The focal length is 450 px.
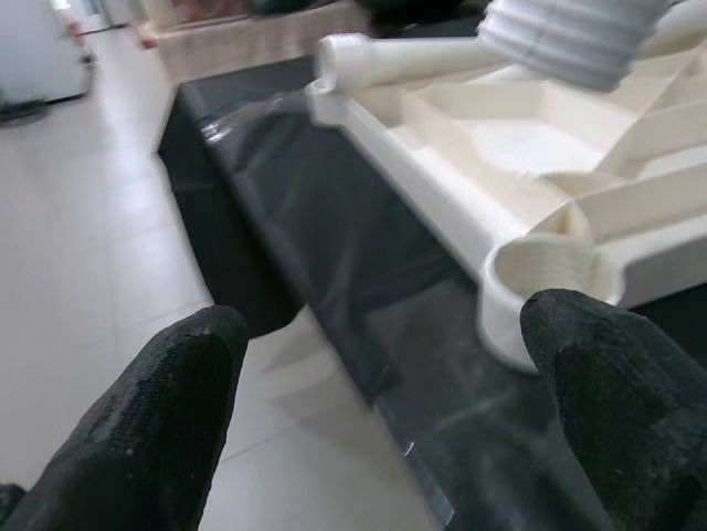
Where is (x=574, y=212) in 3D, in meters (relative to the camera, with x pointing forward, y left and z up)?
(0.221, -0.105, 0.026)

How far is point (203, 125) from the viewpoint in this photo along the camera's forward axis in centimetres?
49.8

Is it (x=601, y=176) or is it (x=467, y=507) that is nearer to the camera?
(x=467, y=507)

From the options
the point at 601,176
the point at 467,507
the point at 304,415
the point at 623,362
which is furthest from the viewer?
the point at 304,415

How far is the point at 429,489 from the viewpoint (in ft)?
0.54

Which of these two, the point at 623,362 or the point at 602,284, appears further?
the point at 602,284

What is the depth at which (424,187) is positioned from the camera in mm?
302

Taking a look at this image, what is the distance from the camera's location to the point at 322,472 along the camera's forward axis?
2.735ft

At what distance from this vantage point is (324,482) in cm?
82.1

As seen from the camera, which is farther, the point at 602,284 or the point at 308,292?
the point at 308,292

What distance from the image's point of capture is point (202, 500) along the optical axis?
0.08 m

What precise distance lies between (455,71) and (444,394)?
0.35 m

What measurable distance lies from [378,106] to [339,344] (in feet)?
0.89

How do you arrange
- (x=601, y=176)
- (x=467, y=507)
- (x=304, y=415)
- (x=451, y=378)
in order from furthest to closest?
(x=304, y=415)
(x=601, y=176)
(x=451, y=378)
(x=467, y=507)

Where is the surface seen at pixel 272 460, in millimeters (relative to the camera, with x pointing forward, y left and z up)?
(852, 170, -369)

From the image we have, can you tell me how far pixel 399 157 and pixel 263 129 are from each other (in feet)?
0.57

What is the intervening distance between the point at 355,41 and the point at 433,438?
35.3 centimetres

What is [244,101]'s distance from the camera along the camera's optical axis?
20.16 inches

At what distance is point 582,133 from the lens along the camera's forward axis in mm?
367

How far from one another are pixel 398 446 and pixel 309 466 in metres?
0.74

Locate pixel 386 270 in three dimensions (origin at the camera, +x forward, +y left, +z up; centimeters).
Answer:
(26.0, -1.4, -0.2)

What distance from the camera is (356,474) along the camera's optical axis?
32.66 inches

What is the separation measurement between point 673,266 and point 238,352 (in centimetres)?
20.6
